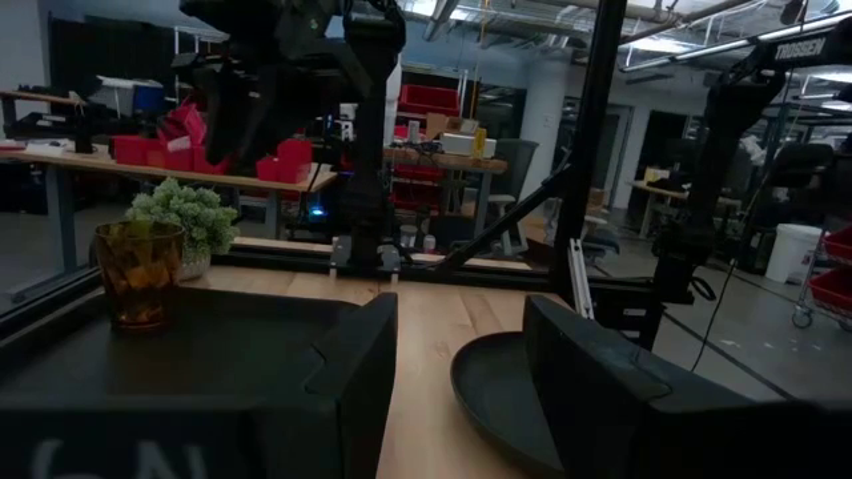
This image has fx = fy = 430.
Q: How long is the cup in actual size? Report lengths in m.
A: 0.14
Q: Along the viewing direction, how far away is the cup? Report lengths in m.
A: 0.49
